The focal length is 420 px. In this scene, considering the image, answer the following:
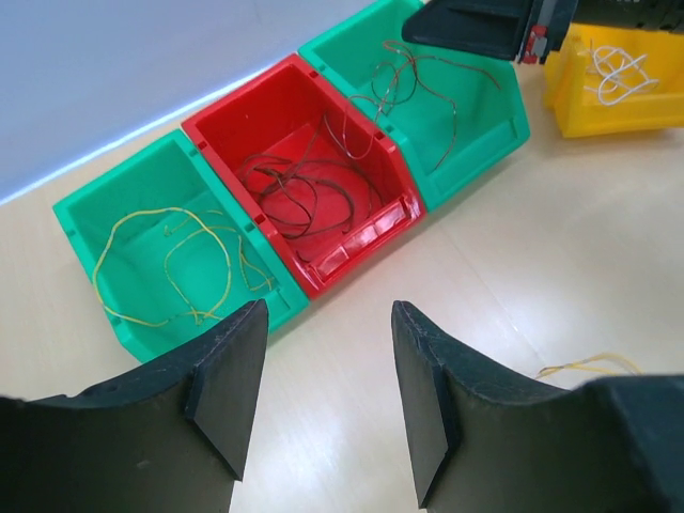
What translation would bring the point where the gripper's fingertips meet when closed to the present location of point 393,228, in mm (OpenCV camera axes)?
(45, -44, 186)

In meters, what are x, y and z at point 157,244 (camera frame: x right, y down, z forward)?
(-0.177, -0.017, 0.393)

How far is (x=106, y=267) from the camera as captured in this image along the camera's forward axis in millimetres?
323

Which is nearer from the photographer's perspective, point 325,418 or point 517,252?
point 325,418

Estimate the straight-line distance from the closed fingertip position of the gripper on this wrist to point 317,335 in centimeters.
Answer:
20.3

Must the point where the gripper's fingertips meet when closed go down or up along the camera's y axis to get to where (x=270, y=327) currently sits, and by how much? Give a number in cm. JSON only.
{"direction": "down", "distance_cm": 3.2}

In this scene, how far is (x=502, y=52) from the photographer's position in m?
0.258

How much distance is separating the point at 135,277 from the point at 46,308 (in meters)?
0.101

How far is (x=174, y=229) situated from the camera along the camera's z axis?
39.7cm

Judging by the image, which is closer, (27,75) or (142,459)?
(142,459)

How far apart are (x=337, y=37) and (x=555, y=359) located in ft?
1.079

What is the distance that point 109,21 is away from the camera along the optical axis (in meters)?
0.366

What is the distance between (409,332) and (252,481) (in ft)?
0.856

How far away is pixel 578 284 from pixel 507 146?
13.1cm

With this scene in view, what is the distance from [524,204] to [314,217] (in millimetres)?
189

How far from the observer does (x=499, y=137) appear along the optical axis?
0.356 metres

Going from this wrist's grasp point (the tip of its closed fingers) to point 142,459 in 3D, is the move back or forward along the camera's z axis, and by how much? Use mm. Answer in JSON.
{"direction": "back", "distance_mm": 90}

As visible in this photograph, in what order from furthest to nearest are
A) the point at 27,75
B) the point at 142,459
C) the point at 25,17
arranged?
the point at 27,75, the point at 25,17, the point at 142,459

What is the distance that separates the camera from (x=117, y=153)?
0.452m

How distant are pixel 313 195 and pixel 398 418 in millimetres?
210

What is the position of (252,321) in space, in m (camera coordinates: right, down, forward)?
(-0.028, 0.017, 0.125)

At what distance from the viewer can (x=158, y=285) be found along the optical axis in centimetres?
37.6

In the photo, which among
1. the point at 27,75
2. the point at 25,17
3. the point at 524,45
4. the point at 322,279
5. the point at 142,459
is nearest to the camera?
the point at 142,459

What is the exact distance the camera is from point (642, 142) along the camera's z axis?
0.384m

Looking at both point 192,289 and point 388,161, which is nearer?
point 388,161

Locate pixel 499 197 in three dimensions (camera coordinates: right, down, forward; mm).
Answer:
(140, -59, 378)

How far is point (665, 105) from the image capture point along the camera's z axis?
35.2 cm
